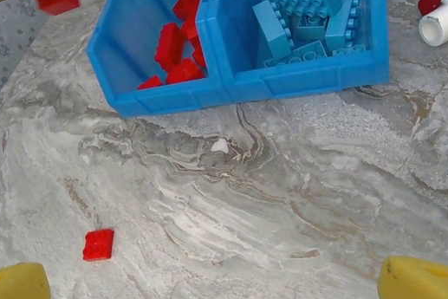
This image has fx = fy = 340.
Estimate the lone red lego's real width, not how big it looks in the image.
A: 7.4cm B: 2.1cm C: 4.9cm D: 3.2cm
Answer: D
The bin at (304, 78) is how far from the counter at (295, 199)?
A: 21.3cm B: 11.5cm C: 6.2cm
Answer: B
